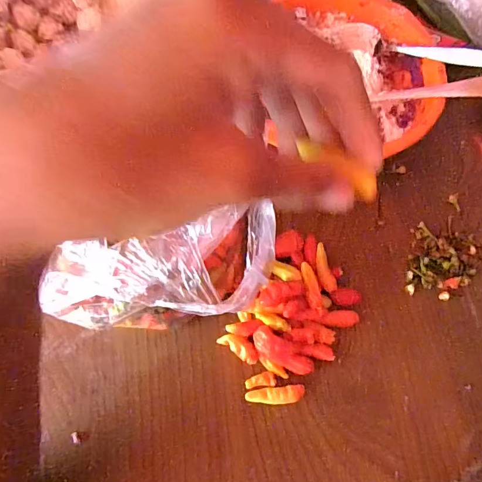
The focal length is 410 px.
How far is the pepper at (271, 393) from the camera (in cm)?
30.6
